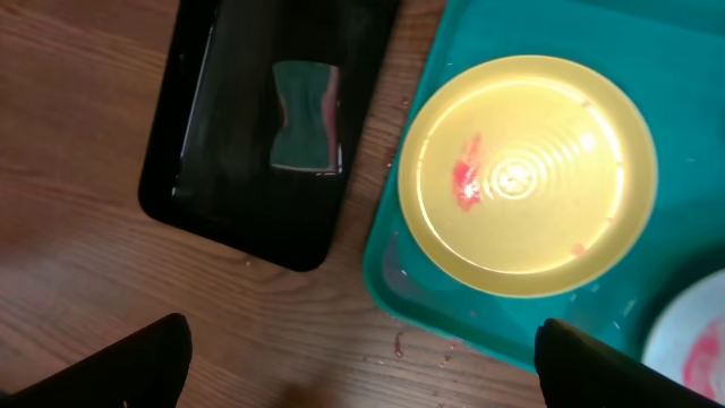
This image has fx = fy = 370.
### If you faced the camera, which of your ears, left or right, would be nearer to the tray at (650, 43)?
Left

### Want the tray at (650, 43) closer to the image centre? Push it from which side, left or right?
Right

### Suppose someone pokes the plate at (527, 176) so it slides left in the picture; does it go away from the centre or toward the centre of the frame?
Toward the centre

